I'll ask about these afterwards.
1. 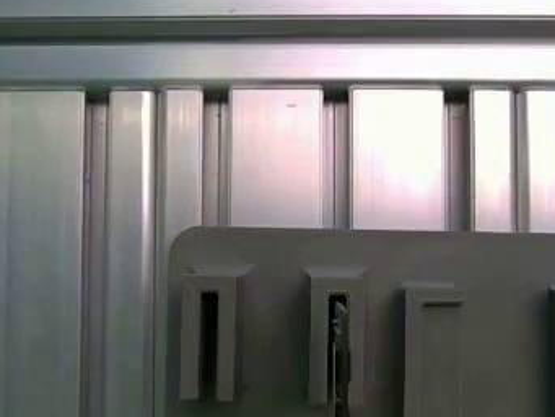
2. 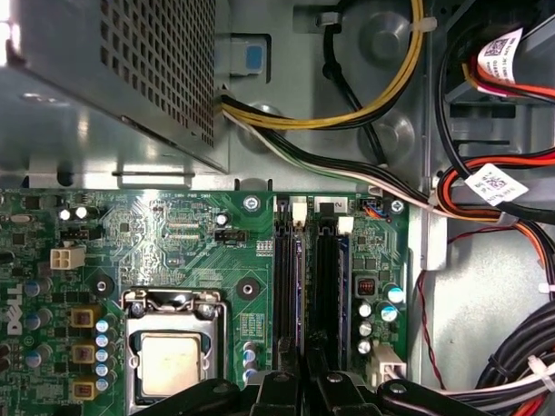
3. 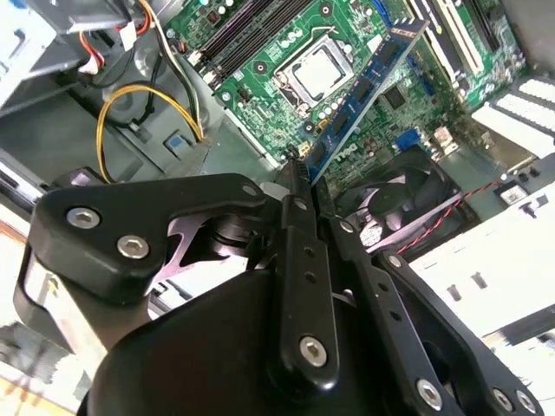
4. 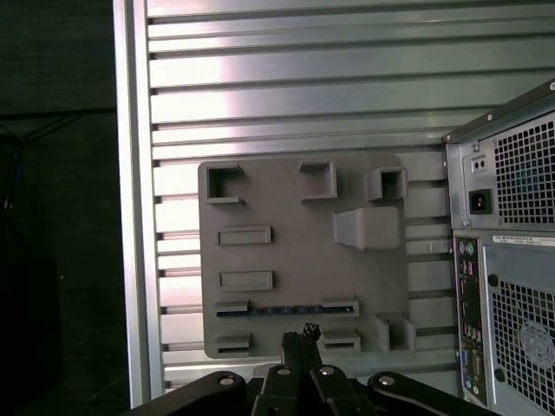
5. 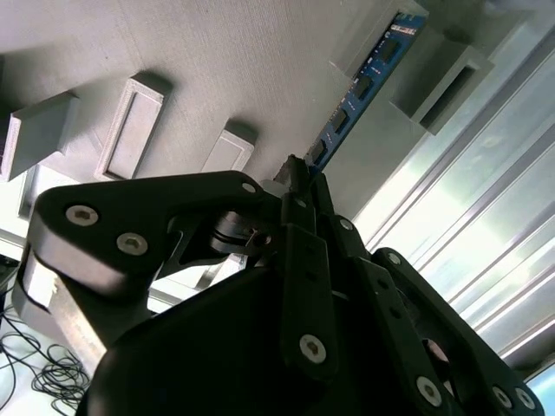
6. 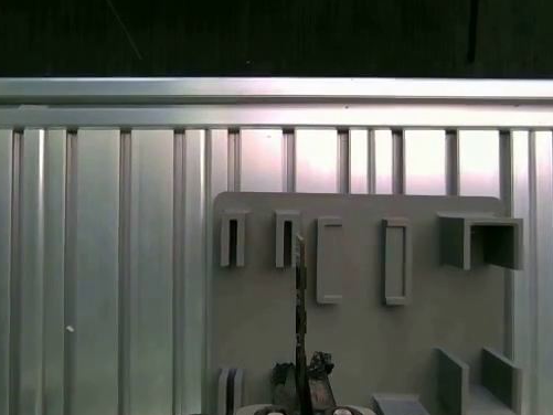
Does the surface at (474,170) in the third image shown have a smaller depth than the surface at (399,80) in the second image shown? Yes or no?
no
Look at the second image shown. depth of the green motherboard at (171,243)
about 18.2 centimeters
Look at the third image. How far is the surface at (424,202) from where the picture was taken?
about 25.4 centimeters
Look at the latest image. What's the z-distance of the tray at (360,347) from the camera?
about 31.0 centimeters
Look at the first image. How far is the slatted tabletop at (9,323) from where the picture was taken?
about 20.6 centimeters
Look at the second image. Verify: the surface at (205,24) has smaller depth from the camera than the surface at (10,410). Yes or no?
yes
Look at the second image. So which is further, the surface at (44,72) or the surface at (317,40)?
the surface at (317,40)
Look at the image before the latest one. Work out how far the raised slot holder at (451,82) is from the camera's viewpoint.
about 14.4 centimeters
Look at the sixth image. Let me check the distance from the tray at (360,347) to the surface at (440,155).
about 14.9 centimeters
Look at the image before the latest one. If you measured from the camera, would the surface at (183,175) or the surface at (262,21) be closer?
the surface at (183,175)
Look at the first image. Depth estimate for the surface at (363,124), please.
about 20.9 centimeters
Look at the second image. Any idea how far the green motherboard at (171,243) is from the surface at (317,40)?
about 13.0 centimeters
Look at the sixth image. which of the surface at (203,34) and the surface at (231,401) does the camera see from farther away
the surface at (203,34)
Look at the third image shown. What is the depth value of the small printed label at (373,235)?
about 26.7 centimeters
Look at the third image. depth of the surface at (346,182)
about 38.0 centimeters
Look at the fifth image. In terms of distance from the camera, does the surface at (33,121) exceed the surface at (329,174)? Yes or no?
no
